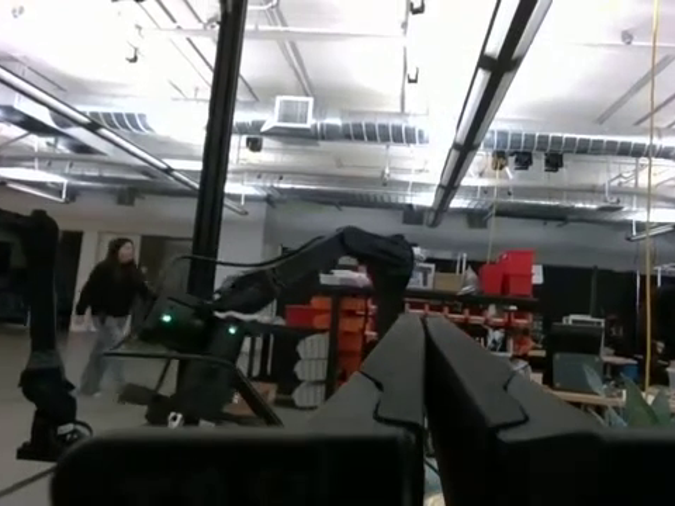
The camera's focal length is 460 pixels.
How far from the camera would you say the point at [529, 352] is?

218.1 cm from the camera.

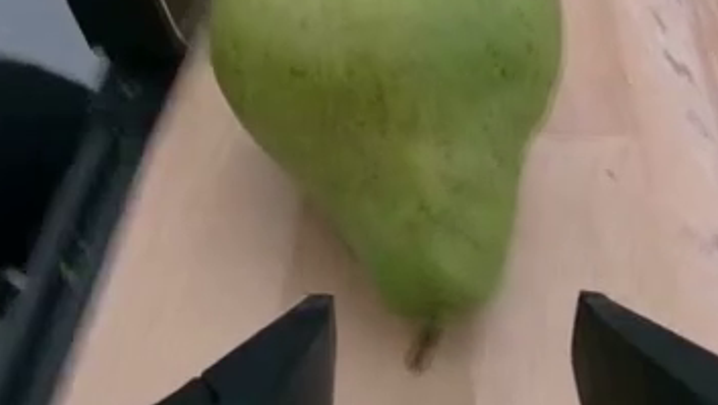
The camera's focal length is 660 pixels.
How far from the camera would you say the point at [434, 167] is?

12.9 cm from the camera.

